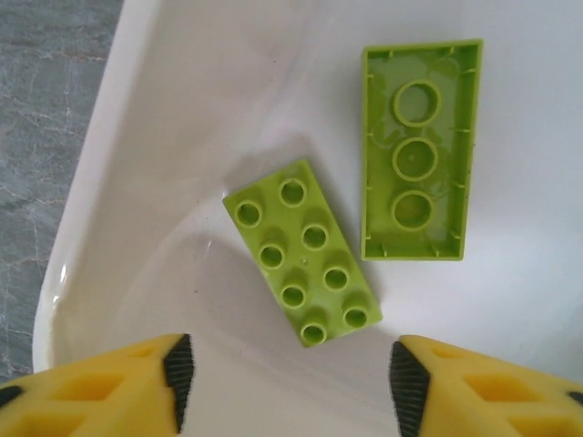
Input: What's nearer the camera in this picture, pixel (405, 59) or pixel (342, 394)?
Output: pixel (405, 59)
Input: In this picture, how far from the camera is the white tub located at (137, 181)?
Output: 134 millimeters
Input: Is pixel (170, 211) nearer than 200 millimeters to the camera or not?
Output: yes
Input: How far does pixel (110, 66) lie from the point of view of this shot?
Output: 123 millimeters
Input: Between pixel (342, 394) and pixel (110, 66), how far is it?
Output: 154 millimeters
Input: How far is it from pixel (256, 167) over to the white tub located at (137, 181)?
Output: 47 millimeters
